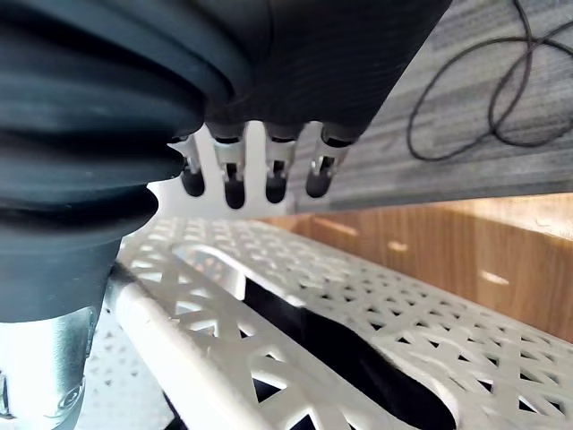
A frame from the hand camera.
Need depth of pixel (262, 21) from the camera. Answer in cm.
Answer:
Approx. 3.8 cm
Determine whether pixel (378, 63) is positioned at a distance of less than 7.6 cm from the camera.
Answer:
Yes
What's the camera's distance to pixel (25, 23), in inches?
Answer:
Approx. 1.2 in
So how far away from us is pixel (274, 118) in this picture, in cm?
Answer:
Approx. 6.4 cm
